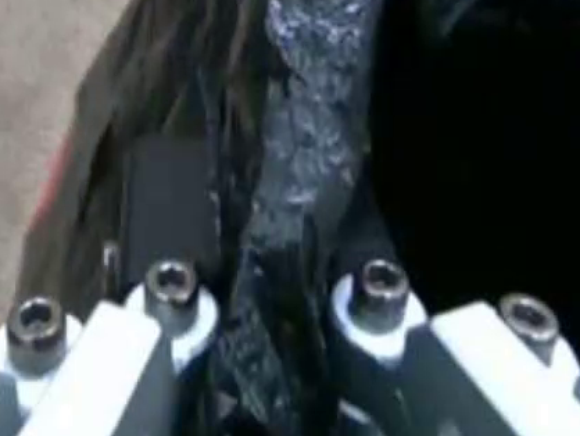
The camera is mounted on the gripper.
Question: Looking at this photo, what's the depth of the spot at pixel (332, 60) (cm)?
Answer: 10.4 cm

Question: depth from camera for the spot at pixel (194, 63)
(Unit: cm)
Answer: 12.5 cm

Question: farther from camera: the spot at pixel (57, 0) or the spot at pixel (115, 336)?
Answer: the spot at pixel (57, 0)

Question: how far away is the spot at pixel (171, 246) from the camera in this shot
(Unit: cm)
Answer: 10.1 cm

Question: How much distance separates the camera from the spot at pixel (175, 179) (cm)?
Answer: 10.8 cm

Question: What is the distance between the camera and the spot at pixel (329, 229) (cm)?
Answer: 10.0 cm

